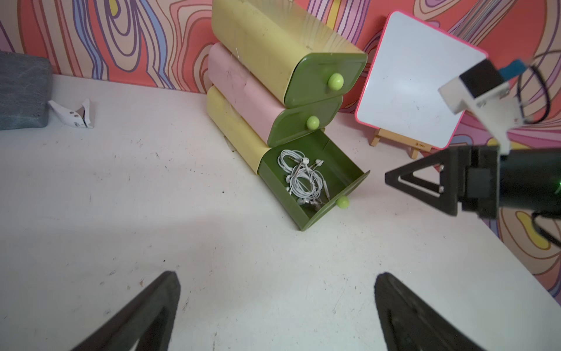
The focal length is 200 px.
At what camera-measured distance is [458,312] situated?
341mm

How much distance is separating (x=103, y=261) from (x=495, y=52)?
99.3 cm

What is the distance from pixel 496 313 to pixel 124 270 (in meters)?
0.619

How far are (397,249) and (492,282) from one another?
224 mm

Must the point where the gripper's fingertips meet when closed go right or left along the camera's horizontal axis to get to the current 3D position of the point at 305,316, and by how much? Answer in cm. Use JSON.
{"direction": "right", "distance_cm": 3.2}

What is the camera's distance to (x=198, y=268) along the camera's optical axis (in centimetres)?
26.0

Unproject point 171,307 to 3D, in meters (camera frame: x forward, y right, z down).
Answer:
(0.089, -0.050, 0.058)

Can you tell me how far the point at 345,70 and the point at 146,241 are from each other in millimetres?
370

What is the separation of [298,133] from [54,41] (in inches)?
19.85

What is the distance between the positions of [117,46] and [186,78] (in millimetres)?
138

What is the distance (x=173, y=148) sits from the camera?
0.370 m

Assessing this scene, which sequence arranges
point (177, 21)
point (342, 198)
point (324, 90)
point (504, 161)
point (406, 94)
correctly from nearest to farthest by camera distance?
point (504, 161) → point (324, 90) → point (342, 198) → point (177, 21) → point (406, 94)

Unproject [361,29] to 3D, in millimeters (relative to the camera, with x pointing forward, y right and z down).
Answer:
(554, 225, -376)

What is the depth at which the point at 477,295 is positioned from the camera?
1.237 ft

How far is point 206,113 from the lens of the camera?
1.507 ft

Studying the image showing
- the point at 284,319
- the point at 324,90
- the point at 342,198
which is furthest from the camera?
the point at 342,198

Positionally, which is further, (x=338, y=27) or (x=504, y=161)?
(x=338, y=27)

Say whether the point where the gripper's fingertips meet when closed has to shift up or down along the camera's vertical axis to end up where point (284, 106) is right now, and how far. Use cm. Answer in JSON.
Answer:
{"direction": "up", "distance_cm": 14.0}

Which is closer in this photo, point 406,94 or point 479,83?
point 479,83

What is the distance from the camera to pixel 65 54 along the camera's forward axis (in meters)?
0.399

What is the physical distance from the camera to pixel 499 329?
0.346 metres

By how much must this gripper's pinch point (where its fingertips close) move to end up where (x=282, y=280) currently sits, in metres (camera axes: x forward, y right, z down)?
(0.189, 0.002, 0.096)

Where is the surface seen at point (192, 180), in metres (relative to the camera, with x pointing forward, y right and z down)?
(0.338, -0.154, 0.013)

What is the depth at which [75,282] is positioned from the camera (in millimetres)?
214

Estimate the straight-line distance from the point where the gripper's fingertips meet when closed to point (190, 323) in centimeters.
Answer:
19.9

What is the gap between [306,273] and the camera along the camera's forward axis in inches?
11.85

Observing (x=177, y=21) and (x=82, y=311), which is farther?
(x=177, y=21)
